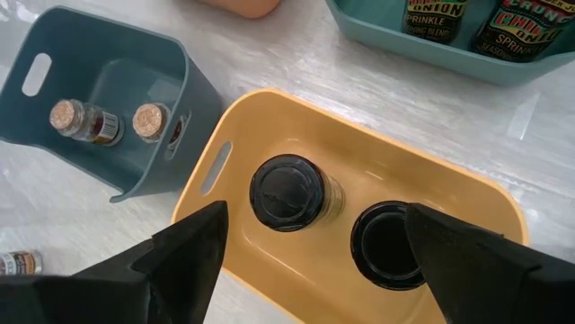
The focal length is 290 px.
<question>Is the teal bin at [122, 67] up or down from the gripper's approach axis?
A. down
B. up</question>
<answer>B. up</answer>
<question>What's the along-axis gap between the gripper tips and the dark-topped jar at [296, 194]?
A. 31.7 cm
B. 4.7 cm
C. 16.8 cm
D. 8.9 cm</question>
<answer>B. 4.7 cm</answer>
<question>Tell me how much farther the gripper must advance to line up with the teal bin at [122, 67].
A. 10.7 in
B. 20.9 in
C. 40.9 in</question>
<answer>A. 10.7 in</answer>
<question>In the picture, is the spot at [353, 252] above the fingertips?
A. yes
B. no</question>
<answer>B. no</answer>
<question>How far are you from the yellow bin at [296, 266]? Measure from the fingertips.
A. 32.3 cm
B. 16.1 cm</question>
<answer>B. 16.1 cm</answer>
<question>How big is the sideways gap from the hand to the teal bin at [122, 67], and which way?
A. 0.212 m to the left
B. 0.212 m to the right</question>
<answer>A. 0.212 m to the left</answer>
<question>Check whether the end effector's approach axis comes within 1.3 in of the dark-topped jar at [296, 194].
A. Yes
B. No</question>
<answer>A. Yes</answer>
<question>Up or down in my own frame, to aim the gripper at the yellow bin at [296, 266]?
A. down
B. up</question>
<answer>A. down</answer>
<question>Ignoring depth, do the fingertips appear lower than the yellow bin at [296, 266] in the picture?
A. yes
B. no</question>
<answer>B. no</answer>
